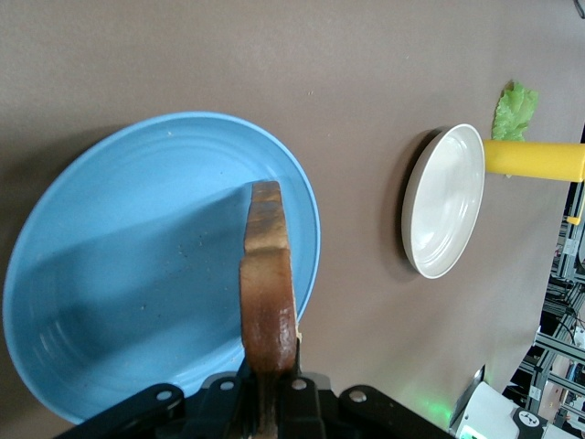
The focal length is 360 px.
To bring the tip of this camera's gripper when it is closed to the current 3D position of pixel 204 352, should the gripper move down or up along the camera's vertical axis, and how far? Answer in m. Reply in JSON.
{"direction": "down", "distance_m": 0.031}

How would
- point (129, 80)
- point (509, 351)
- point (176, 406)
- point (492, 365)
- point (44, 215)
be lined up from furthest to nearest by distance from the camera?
point (509, 351) → point (492, 365) → point (129, 80) → point (44, 215) → point (176, 406)

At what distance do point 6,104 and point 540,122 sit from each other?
2.904 feet

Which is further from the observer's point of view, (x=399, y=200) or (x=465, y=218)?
(x=465, y=218)

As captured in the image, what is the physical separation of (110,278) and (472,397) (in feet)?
2.88

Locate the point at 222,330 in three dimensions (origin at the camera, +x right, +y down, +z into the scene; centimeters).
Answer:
(-5.4, 7.9, 26.2)

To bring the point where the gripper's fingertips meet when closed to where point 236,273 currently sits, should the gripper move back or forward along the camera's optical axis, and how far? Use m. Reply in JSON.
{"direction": "forward", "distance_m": 0.095}

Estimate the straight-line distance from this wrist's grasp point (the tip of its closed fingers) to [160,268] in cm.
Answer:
9.8

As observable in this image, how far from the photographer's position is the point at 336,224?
0.34 m

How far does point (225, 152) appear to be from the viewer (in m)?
0.23

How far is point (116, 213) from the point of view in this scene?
193 mm

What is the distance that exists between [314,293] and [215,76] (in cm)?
20.9

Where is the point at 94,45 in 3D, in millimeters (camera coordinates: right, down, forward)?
(-101, -89, 176)

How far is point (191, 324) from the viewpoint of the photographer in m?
0.24

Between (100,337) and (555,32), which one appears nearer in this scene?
(100,337)

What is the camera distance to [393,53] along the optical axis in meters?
0.34

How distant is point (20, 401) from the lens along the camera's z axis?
18.8 centimetres

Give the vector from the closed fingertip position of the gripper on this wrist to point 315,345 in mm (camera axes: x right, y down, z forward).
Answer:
(31, 62, 195)

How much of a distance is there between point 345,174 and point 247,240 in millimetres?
208

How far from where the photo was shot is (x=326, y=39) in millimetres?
280

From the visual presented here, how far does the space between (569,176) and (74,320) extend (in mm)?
532

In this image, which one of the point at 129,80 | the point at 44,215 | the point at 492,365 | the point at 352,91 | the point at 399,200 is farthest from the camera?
the point at 492,365

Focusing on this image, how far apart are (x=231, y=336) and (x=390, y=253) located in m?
0.23

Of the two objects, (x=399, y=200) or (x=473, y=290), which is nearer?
(x=399, y=200)

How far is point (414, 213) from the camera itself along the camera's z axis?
0.42 metres

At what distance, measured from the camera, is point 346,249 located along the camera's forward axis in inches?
14.16

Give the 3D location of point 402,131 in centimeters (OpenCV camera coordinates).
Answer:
(11.6, -10.0, 38.4)
